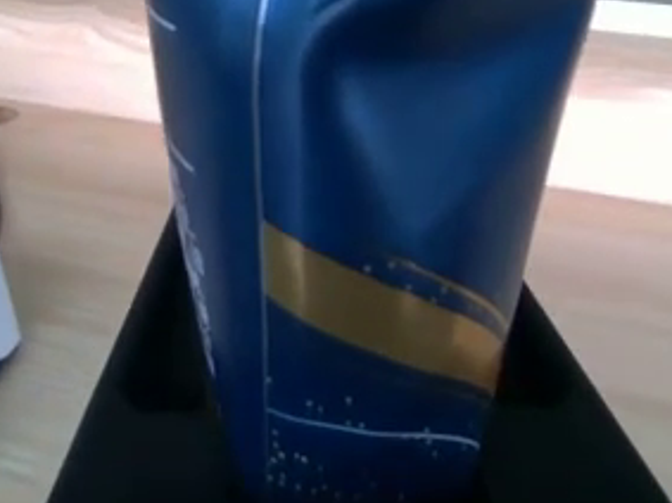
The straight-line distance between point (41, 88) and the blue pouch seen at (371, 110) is 73.2 cm.
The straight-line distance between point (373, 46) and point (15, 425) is 39.4 cm.
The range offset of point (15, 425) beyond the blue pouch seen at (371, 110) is 34.0 cm.
